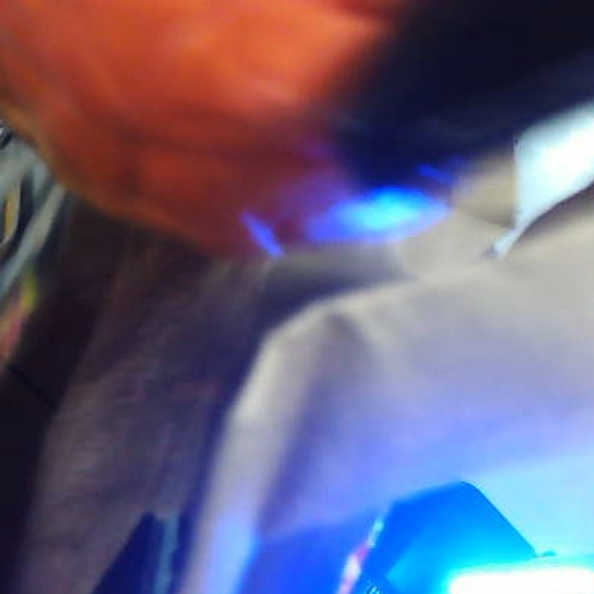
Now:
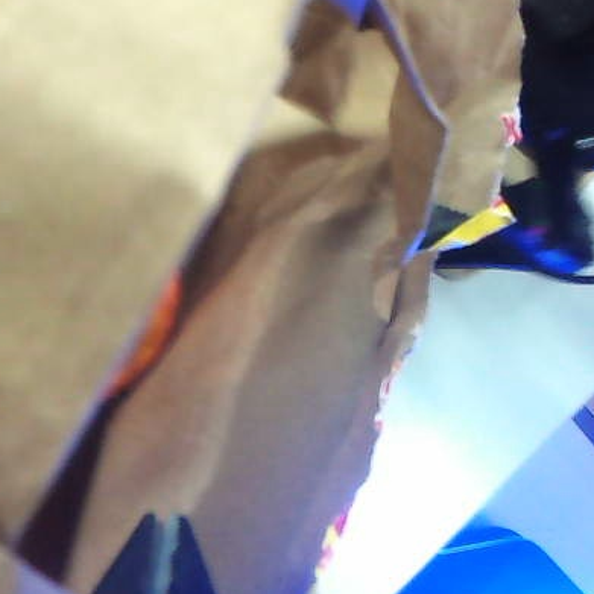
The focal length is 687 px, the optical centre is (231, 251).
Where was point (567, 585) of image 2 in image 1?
[500, 523]
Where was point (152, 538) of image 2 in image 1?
on the gripper
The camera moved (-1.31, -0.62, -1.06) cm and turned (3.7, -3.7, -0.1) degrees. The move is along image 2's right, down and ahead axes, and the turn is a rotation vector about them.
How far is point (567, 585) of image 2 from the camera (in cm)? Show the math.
In image 1: (500, 523)
Lens distortion: small
Corrected for the turn = (500, 523) rotated by (-3.7, 3.7, 0.1) degrees = (561, 585)
Shift in x = 561 - 567 = -6 px, too small to triangulate
Depth ~ 99.1 cm
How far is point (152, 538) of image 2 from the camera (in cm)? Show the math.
In image 1: it moves with the camera, so can't triangulate
Depth ~ 8.7 cm
